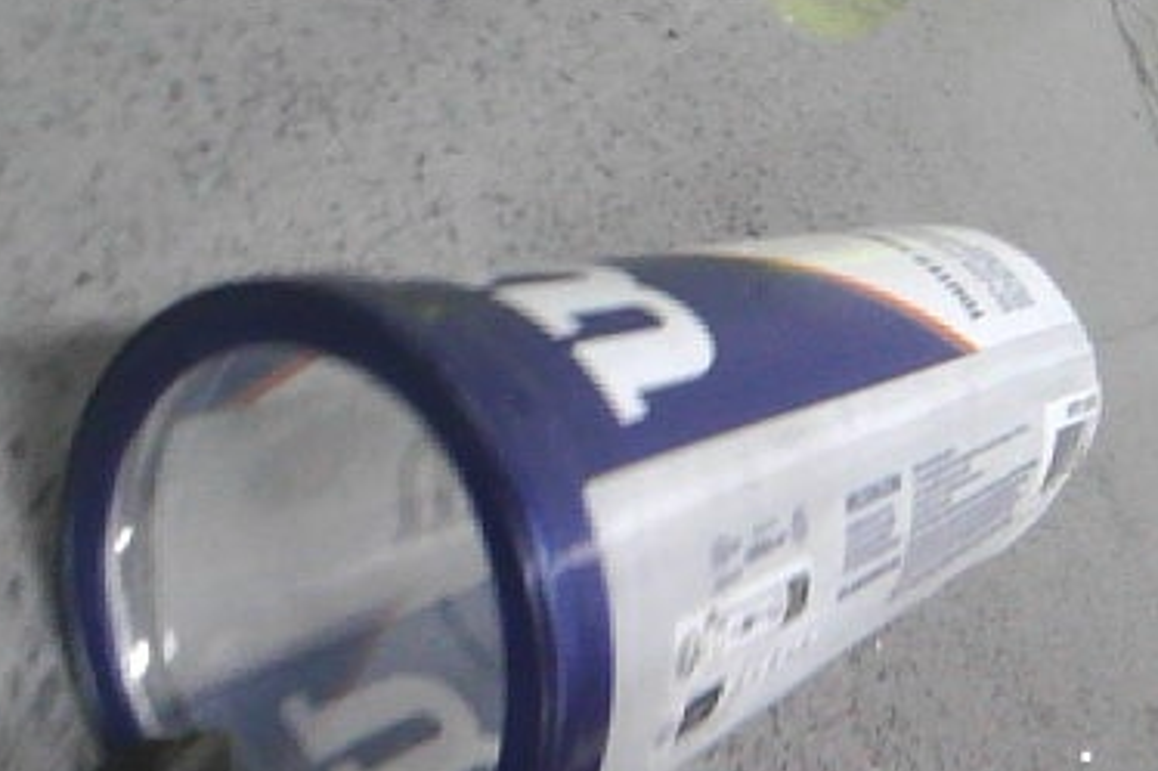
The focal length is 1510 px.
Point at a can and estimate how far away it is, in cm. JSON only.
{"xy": [441, 441], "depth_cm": 15.9}
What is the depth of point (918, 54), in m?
0.51
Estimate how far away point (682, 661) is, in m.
0.18
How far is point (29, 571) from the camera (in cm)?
19.4
